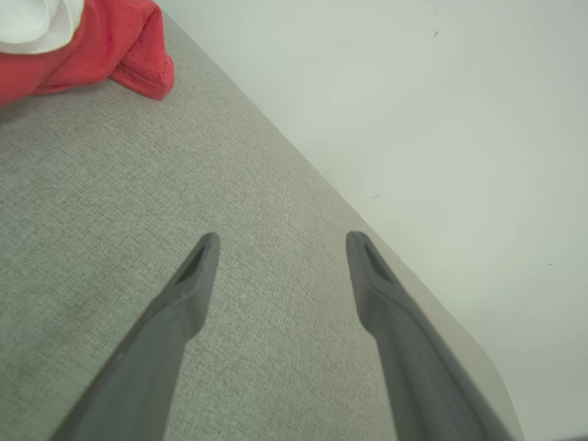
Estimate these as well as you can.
What's the range from the camera to point (241, 78)?
57.6 centimetres

What's the range from the camera to point (417, 84)?
55.3 centimetres

What's the range from the camera to point (246, 427)?
16.9 centimetres

What's the range from the camera to point (433, 389)?
6.1 centimetres

What's the range from the camera to point (216, 129)?
30.3 centimetres

What's the range from the camera to point (492, 303)?
77.5 centimetres

How far is point (74, 162) from me, looking through this camera?
17.3 centimetres

